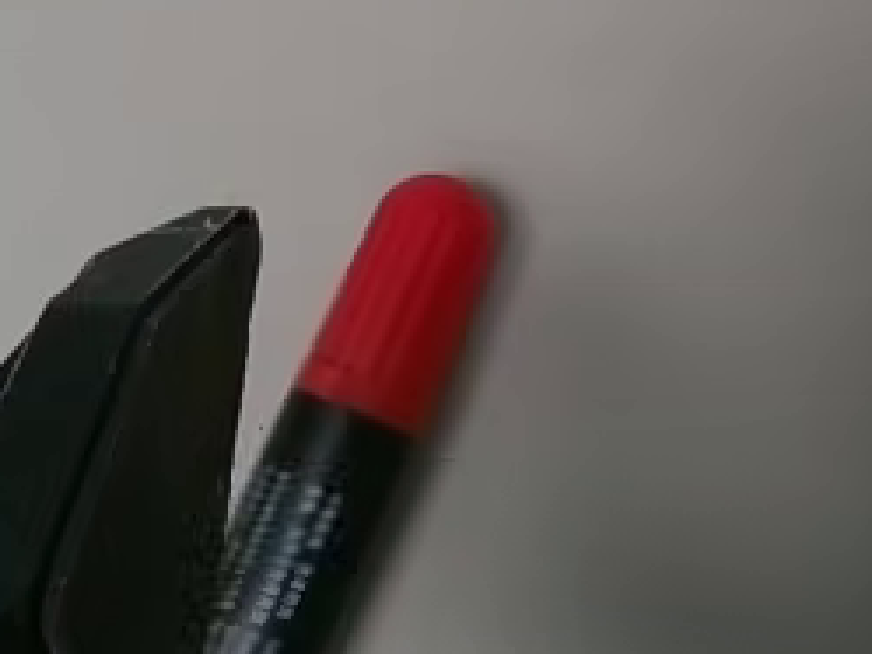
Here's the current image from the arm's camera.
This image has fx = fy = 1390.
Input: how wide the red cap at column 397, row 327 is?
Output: 1.7 cm
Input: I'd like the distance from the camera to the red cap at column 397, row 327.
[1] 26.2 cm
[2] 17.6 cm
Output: 2
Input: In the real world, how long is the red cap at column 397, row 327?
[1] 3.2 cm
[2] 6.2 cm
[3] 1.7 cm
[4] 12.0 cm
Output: 1
